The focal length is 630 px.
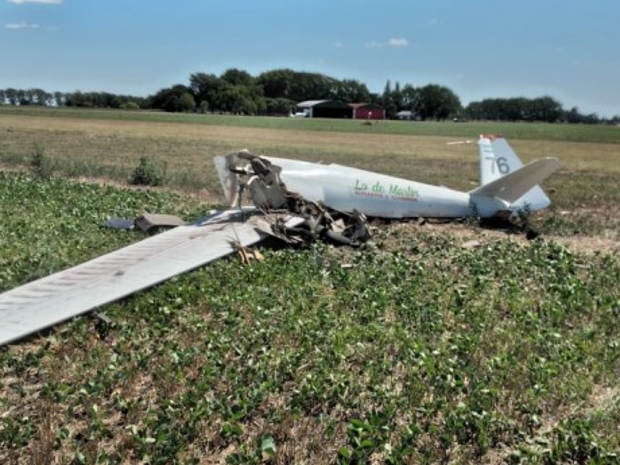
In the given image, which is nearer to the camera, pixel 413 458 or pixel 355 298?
pixel 413 458

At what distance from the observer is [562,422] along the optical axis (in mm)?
4148

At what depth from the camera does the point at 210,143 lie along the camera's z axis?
122ft

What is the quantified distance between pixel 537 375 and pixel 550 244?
5.26 metres

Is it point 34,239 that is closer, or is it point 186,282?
point 186,282

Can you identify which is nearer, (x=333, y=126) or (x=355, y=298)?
(x=355, y=298)

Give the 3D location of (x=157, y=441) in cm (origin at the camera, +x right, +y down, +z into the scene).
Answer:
(-90, 124, 374)

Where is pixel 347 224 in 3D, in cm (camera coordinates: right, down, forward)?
(61, -13, 1029)

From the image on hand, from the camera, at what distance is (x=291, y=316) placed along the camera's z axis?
6.03 metres

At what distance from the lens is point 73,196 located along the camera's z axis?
13023mm

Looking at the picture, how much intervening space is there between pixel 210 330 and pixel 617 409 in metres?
3.37

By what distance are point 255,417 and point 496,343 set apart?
8.10 feet

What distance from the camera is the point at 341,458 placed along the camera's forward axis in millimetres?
3695

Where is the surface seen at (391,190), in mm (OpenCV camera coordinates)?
(1491, -763, 11378)

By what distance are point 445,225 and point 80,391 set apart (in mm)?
8450

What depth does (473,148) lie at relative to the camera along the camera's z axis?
1616 inches

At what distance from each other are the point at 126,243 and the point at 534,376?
20.2ft

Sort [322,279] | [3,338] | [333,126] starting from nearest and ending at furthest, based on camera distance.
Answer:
[3,338] < [322,279] < [333,126]

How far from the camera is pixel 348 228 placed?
32.7 feet

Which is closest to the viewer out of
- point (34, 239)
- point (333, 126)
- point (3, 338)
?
point (3, 338)

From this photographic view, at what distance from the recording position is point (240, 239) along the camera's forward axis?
861cm

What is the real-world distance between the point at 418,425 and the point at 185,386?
5.55 ft

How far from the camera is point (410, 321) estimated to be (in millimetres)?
6121
